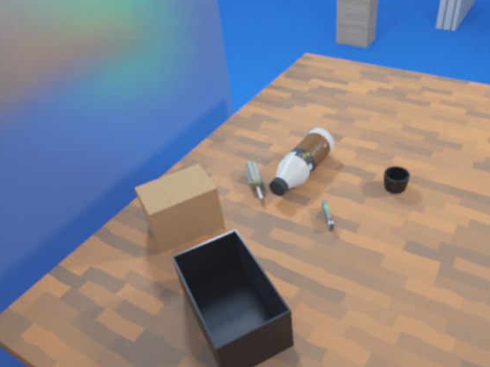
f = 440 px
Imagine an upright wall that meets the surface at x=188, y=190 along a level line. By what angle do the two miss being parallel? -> 90°
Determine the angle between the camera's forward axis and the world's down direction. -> 51°
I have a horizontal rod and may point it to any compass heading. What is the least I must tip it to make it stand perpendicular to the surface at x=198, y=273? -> 0°
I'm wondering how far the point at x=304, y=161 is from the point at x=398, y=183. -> 15.7 centimeters
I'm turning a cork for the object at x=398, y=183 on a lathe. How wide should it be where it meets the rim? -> 3.5 centimeters
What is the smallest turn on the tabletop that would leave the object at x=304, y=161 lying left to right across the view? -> 55°
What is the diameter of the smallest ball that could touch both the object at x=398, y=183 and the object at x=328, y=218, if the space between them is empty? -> 10.5 centimeters
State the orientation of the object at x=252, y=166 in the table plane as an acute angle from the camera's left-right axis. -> 80°
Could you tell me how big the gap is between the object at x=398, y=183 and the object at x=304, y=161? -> 10.9 centimeters
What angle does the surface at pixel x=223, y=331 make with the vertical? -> 90°
